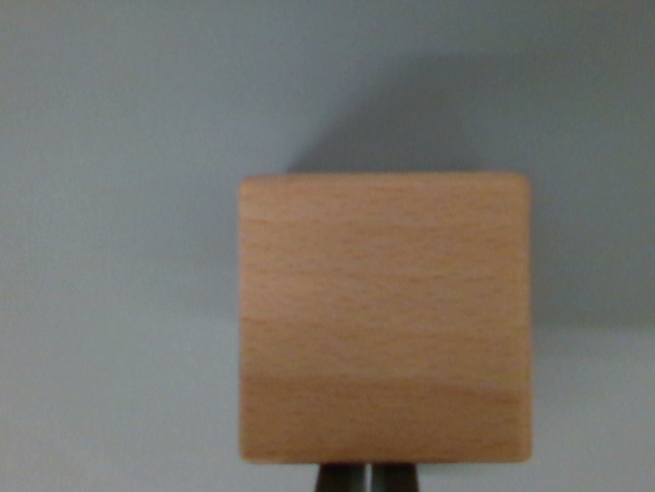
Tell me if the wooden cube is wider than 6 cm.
no
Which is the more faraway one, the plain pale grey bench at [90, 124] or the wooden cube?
the plain pale grey bench
